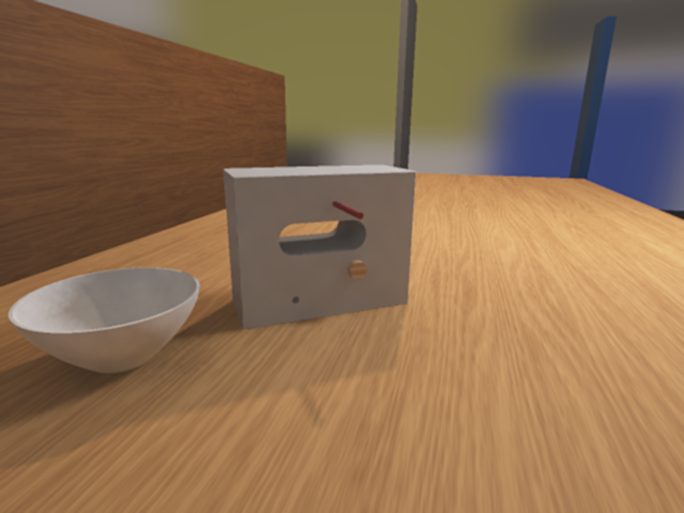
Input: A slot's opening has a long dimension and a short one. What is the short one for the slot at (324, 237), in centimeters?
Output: 2.4
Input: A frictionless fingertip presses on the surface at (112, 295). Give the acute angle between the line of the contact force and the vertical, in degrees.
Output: 57
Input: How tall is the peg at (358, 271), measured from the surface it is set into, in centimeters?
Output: 0.7
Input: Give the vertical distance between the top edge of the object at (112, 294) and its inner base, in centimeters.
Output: 4.1
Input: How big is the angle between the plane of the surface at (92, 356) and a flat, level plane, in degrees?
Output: 54
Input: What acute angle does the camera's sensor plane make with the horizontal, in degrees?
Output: 73
